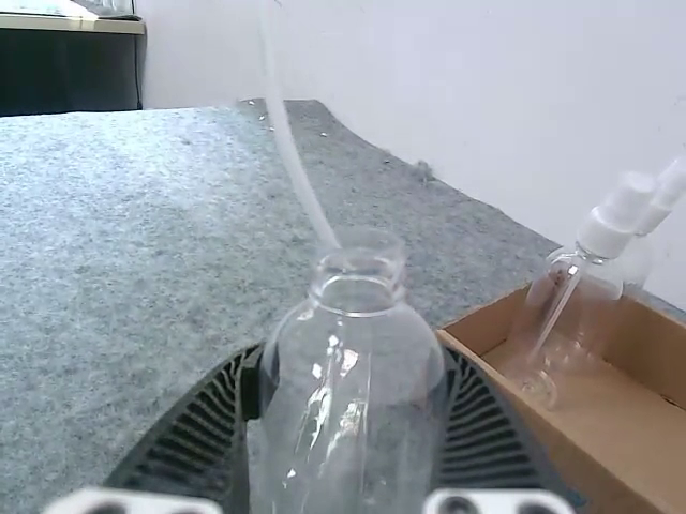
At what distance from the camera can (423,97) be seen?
0.61 metres

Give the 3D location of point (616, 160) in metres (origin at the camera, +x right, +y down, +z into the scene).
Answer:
(0.247, -0.092, 0.456)

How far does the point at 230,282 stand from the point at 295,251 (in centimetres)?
6.9

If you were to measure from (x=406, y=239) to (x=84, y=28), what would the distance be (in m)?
1.05

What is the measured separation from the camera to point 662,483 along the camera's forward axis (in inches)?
10.35

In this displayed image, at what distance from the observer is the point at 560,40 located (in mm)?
470

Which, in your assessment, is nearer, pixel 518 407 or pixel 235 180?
pixel 518 407

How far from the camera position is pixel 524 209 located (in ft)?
1.77

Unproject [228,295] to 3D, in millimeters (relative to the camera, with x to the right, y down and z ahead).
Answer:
(-88, 26, 342)

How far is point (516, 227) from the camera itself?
535 millimetres

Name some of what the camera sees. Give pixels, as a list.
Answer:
- open bottle (349, 395)

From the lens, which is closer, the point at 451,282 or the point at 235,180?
the point at 451,282

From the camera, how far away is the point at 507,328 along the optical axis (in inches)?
13.60

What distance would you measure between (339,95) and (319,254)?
0.40 meters

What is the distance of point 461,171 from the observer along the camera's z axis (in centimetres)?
59.4

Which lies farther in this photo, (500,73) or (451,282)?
(500,73)

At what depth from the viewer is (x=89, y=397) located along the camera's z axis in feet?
0.82

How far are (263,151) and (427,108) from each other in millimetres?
212
